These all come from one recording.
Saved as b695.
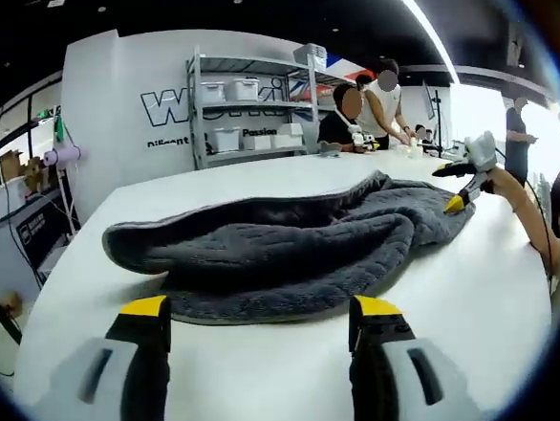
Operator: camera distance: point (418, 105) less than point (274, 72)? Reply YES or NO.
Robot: NO.
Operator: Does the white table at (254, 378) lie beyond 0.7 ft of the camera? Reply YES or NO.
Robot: NO.
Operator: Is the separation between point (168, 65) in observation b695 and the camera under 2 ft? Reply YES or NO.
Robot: NO.
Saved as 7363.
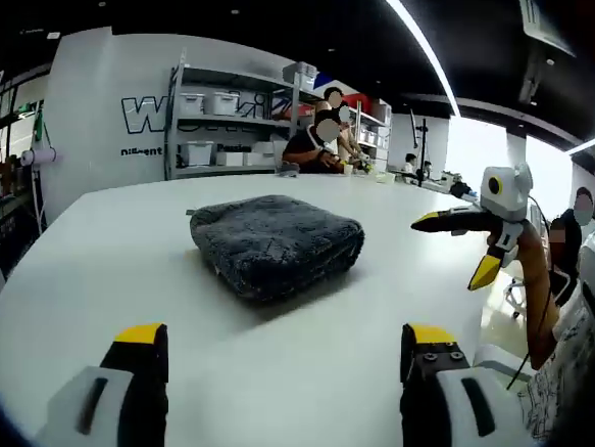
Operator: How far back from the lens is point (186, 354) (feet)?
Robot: 0.4 ft.
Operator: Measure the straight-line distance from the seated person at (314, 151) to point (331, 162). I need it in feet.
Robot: 0.5 ft.
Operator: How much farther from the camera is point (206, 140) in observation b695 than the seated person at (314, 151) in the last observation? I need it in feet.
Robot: 2.5 ft.
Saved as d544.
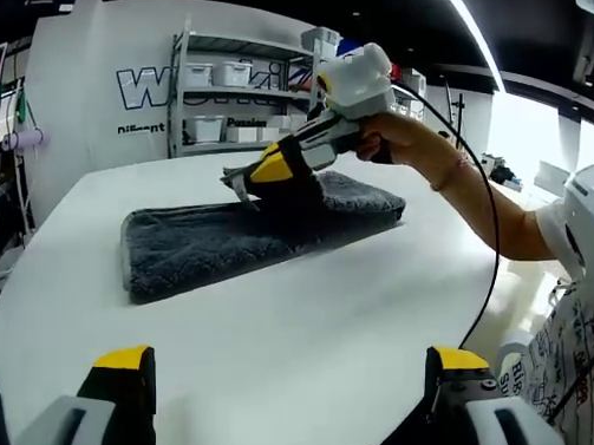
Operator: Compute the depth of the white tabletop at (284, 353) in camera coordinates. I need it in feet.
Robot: 0.5 ft.
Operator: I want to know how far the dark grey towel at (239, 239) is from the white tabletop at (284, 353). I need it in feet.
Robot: 0.5 ft.
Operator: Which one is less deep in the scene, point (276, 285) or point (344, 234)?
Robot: Point (276, 285).
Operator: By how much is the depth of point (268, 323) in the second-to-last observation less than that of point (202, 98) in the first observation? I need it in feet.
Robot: 5.0 ft.
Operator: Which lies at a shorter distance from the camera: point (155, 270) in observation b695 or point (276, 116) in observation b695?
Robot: Point (155, 270) in observation b695.
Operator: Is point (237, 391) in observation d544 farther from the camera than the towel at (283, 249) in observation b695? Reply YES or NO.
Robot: NO.
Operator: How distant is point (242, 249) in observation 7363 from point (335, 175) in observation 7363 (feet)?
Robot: 4.9 ft.
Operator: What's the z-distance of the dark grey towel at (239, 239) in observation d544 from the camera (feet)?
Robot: 0.9 ft.
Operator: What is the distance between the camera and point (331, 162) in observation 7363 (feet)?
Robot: 5.2 ft.
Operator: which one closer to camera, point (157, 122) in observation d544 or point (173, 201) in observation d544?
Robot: Point (173, 201) in observation d544.
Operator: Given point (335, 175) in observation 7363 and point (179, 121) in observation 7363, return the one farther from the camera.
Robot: Point (179, 121) in observation 7363.
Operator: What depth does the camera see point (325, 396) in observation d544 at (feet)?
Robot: 0.4 ft.
